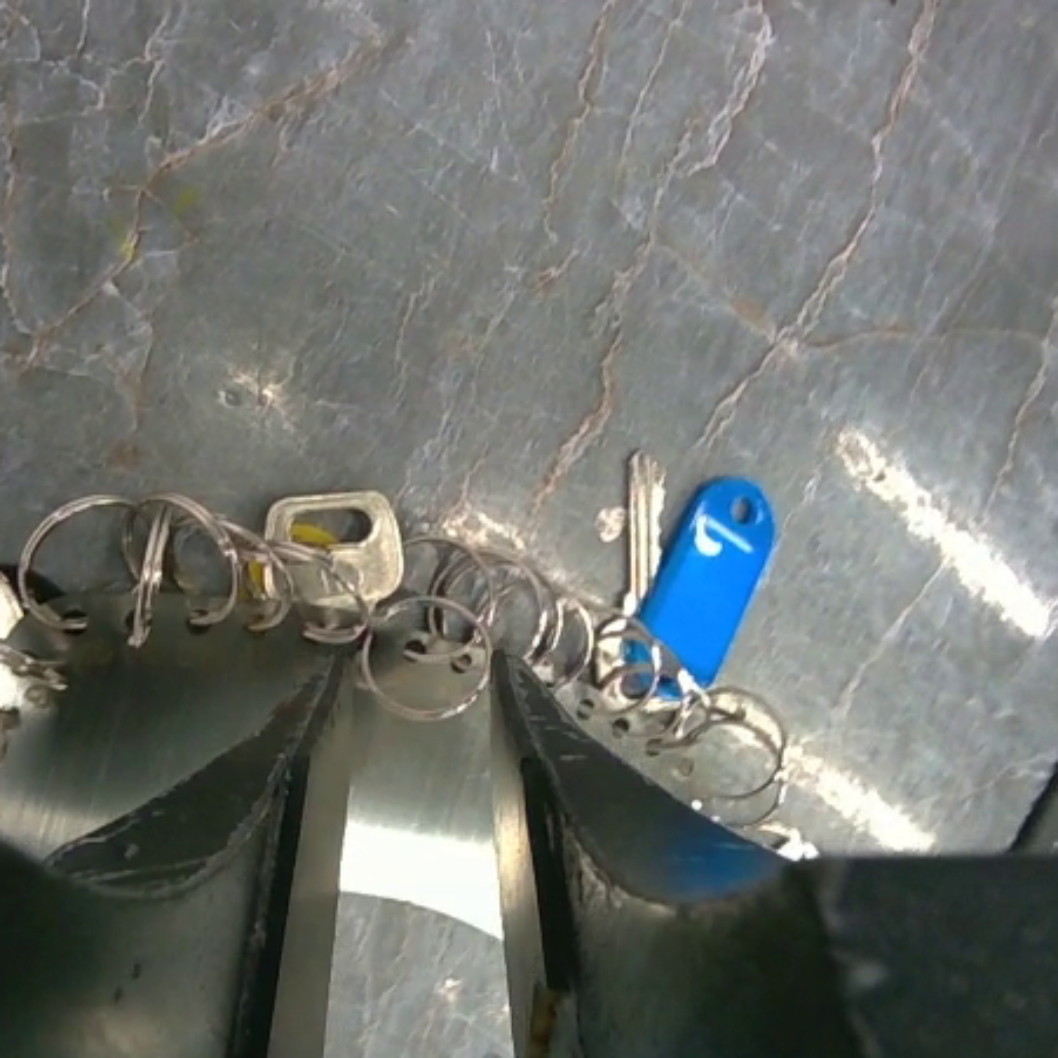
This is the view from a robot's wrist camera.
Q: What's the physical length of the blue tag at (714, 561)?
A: close to 39 millimetres
